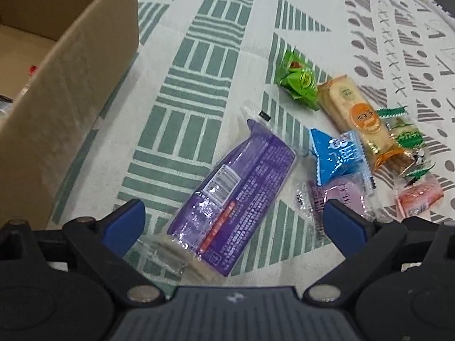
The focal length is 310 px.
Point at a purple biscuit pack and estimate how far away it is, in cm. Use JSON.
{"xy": [237, 205], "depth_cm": 17.1}
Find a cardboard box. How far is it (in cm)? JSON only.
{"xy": [79, 85], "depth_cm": 14.1}
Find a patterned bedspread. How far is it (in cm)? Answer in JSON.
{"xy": [204, 27], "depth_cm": 28.3}
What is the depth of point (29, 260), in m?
0.063
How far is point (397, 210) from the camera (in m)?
0.234
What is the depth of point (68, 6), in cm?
18.7
